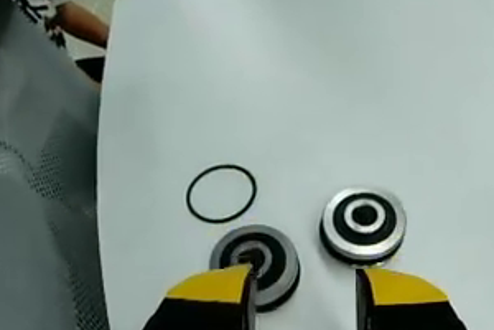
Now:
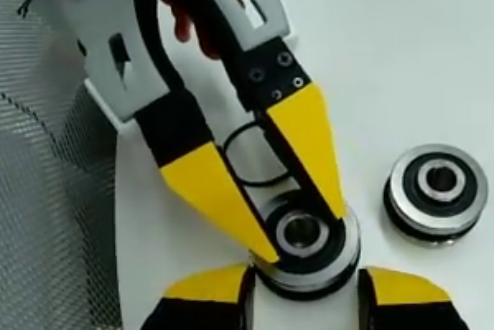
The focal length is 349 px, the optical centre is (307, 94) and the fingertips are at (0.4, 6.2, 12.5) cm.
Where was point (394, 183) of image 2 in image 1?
[326, 219]
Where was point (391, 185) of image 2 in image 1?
[324, 220]
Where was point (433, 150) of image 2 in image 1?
[360, 191]
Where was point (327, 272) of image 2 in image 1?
[271, 291]
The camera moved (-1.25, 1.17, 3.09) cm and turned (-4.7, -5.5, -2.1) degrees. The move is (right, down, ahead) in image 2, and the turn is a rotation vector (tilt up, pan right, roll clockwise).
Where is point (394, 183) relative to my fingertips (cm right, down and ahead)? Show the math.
In image 1: (326, 219)
Lens distortion: too large to triangulate
Depth: about 13.4 cm
Right of the camera: about 3.5 cm
Down from the camera: about 3.6 cm
Offset = (right, down, depth) - fingertips = (3.5, 3.6, 13.4) - (0.4, 6.2, 12.5) = (3.1, -2.6, 0.9) cm
If I closed now, would that point be between the fingertips? no
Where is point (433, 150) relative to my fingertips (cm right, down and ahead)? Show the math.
In image 1: (360, 191)
Lens distortion: too large to triangulate
Depth: about 14.3 cm
Right of the camera: about 5.5 cm
Down from the camera: about 2.4 cm
Offset = (right, down, depth) - fingertips = (5.5, 2.4, 14.3) - (0.4, 6.2, 12.5) = (5.1, -3.8, 1.8) cm
If I closed now, would that point be between the fingertips? no
